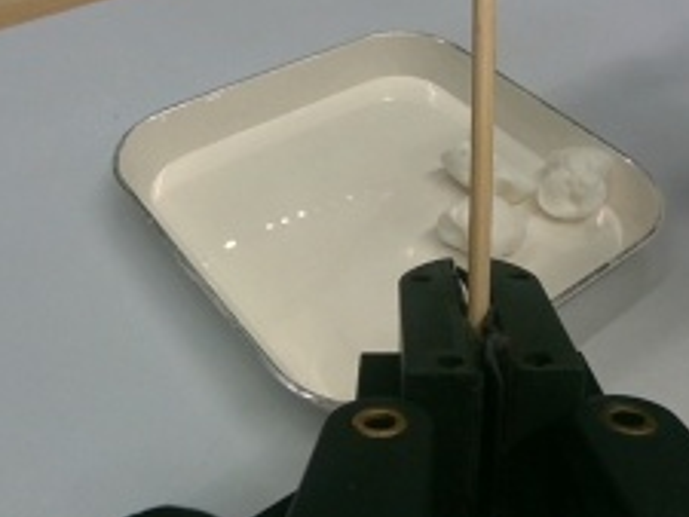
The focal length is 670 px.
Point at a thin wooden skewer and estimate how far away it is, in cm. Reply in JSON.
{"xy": [479, 289], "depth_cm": 9.3}
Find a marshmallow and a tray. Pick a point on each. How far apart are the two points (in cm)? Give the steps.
Marshmallow: at (571, 194), depth ≈ 23.5 cm
Tray: at (280, 172), depth ≈ 25.2 cm
Difference across the image ≈ 10.6 cm
Depth difference = 25.2 - 23.5 = 1.7 cm
Distance = √(difference across the image² + depth difference²) = √(10.6² + 1.7²) = 10.7 cm
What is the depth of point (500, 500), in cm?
8.0
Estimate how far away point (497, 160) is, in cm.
26.1
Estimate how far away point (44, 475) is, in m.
0.173
